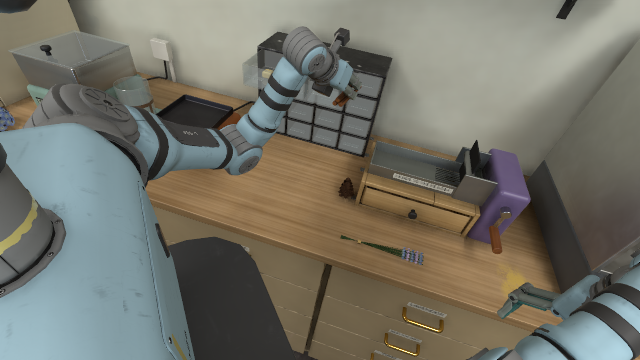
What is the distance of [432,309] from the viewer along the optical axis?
2.601 feet

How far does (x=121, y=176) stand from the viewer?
25.3 centimetres

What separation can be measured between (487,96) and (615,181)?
41.8 centimetres

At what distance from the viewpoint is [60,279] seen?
0.17 metres

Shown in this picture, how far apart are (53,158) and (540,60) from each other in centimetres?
110.6

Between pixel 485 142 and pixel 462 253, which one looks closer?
pixel 462 253

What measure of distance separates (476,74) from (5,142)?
3.490ft

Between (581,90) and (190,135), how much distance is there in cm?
107.5

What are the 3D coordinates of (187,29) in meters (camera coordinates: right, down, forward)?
(-0.496, -0.563, 1.134)

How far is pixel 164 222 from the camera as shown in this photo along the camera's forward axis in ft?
3.00

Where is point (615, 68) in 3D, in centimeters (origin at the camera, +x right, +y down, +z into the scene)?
(81.4, -30.7, 83.5)

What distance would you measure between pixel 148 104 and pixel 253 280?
0.84 meters

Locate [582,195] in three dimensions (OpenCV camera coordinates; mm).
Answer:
(673, 40, 777)

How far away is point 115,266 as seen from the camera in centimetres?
18.9

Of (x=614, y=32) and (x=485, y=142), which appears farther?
(x=485, y=142)

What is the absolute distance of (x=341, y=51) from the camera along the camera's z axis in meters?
0.96

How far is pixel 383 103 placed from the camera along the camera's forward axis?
1.09 m

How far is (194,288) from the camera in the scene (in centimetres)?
41.9

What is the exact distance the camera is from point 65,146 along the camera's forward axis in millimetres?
242

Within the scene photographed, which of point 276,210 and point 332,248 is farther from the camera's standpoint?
point 276,210

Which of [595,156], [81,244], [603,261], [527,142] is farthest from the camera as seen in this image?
[527,142]

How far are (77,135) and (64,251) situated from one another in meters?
0.12

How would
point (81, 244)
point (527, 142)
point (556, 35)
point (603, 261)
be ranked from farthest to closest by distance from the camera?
point (527, 142) → point (556, 35) → point (603, 261) → point (81, 244)
